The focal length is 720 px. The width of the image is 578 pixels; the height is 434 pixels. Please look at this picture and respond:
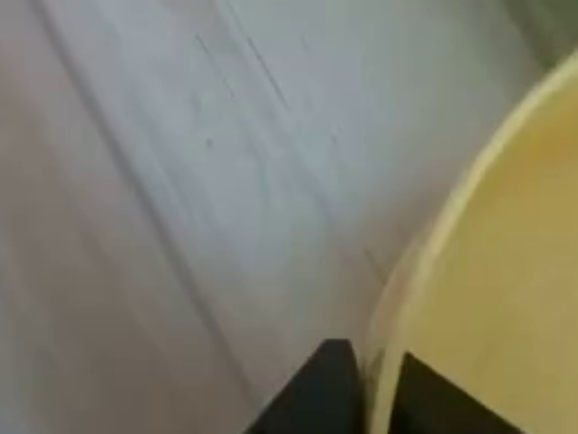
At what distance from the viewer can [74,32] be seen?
13.4 cm

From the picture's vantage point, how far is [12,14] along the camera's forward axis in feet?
0.437

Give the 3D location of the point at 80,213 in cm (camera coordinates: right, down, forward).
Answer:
(-3.7, 0.0, 12.8)

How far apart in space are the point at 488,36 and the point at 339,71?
0.101 ft

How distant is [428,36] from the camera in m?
0.141

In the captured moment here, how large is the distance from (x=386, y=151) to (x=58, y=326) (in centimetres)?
6.7

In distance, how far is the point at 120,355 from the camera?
0.125m

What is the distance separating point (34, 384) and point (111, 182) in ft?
0.123

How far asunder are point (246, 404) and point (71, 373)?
0.031 metres

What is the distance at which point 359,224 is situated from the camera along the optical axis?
0.133 metres

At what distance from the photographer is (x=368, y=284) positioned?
0.131 metres

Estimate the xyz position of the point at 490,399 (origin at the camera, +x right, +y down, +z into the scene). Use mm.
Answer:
(36, 33, 126)

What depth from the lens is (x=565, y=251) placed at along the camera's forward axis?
12.9 cm

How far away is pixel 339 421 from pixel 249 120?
72 mm

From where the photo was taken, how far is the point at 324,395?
8.4cm

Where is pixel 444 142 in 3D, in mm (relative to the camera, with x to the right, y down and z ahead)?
(30, -14, 138)

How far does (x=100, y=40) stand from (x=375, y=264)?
6.5 centimetres

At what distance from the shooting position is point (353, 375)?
0.092m
